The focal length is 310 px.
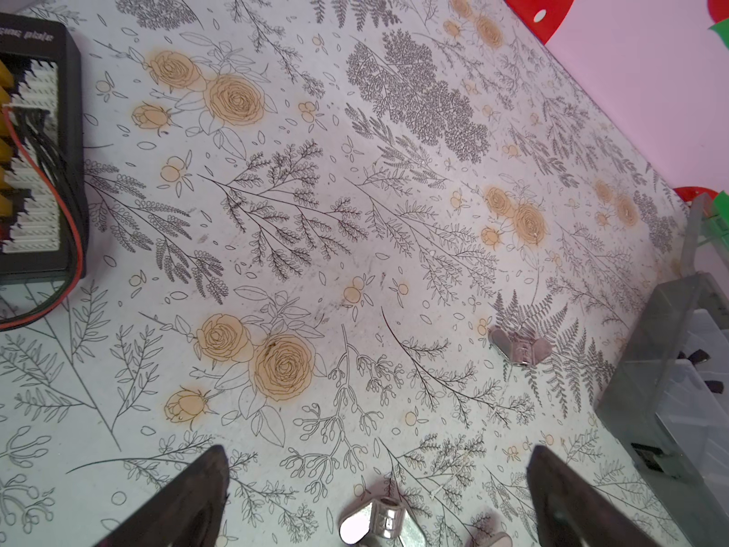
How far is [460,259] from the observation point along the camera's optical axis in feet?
0.877

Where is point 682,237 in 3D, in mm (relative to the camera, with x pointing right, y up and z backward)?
(438, 47, -400)

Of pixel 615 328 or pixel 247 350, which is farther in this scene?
pixel 615 328

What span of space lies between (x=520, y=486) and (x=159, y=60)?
39.7cm

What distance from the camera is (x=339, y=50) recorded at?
0.918 ft

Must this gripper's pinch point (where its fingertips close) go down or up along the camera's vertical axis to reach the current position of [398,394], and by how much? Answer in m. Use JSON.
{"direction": "down", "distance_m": 0.028}

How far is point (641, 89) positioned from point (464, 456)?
48.9 centimetres

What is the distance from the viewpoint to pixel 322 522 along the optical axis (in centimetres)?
18.4

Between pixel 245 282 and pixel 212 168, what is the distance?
0.078 m

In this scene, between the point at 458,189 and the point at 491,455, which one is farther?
the point at 458,189

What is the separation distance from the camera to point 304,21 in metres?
0.275

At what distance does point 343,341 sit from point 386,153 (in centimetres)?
15.5

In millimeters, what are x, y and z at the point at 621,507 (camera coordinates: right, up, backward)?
(235, -199, -258)

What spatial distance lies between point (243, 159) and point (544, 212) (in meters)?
0.292

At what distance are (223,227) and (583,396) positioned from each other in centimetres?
33.7

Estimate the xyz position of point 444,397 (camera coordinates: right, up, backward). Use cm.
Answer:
(6.2, -9.0, -23.0)

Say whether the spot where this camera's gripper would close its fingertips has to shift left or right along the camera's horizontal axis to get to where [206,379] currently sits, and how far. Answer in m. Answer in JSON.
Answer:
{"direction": "left", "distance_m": 0.098}

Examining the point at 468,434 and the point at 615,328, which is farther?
the point at 615,328

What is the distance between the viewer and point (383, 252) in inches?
9.62

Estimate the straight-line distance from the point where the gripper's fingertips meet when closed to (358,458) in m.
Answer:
0.124

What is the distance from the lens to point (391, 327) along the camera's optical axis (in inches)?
9.08

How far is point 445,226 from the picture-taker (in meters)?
0.271

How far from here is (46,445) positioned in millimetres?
157

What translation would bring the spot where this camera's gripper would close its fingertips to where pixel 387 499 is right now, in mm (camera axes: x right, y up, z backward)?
(11, -83, -102)

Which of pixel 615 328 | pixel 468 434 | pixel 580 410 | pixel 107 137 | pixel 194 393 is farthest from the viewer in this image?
pixel 615 328

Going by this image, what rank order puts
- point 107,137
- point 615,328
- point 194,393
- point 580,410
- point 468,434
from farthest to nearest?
point 615,328, point 580,410, point 468,434, point 107,137, point 194,393

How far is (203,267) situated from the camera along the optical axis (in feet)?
0.658
